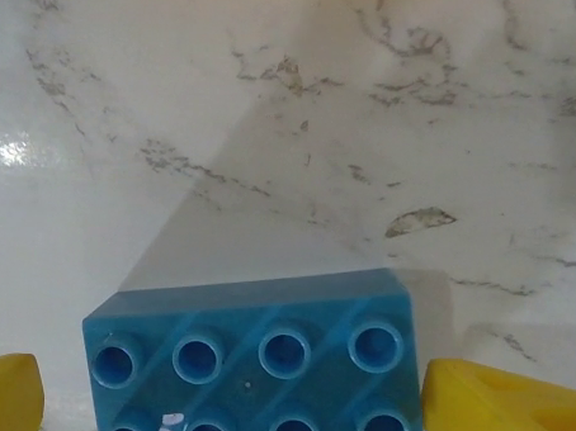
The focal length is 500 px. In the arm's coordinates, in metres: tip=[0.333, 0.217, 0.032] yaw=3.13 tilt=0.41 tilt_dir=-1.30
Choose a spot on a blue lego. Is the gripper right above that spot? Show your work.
Blue lego: pixel (278, 369)
Spot straight below the gripper: (232, 382)
Gap right in the picture ~ 0.009 m
Gap up in the picture ~ 0.004 m
Picture right, in the arm's axes = (cos(yaw), sin(yaw)) = (cos(3.13), sin(3.13)) = (-1.000, 0.012)
Picture up, in the arm's axes = (-sin(yaw), cos(yaw)) = (-0.012, -1.000)
Move = gap right * picture right + gap up * picture up = 0.009 * (-1.000, 0.012) + 0.004 * (-0.012, -1.000) = (-0.009, -0.004) m
Target = tip + move = (0.333, 0.217) + (-0.009, -0.004) = (0.324, 0.213) m
Distance to move = sqrt((-0.009)**2 + (-0.004)**2) = 0.010 m
Lined up (within 0.02 m)? 0.010 < 0.02, so yes
